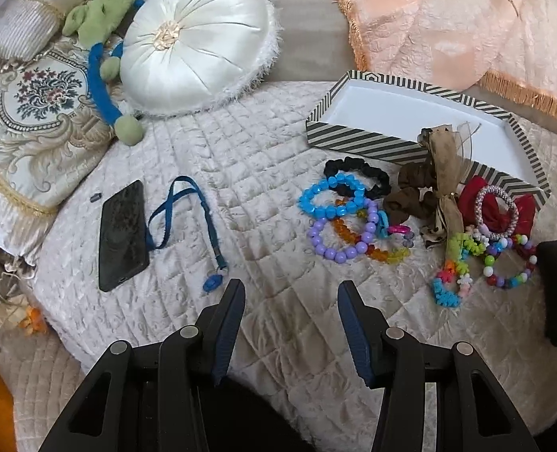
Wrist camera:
How far off is the spot at (102, 270) from whoever took this picture, in centimetres? Number only.
23.1

Who's closer to the camera, the spot at (253, 375) or the spot at (325, 155)?
spot at (253, 375)

Depth of the spot at (225, 57) minus depth of the spot at (306, 229), in centimetres? Number only.
14.5

Distance between the spot at (288, 249) and the spot at (306, 229) please
Give it in centimetres. Number only.
2.6

Distance of the spot at (288, 249) from the lens, in centimetres? Number only.
21.3

distance camera the spot at (308, 203)
Give it in centimetres. Number only.
23.2

Calculate the distance from the spot at (102, 270) to the spot at (225, 57). Give it in centimetres. Number only.
40.1

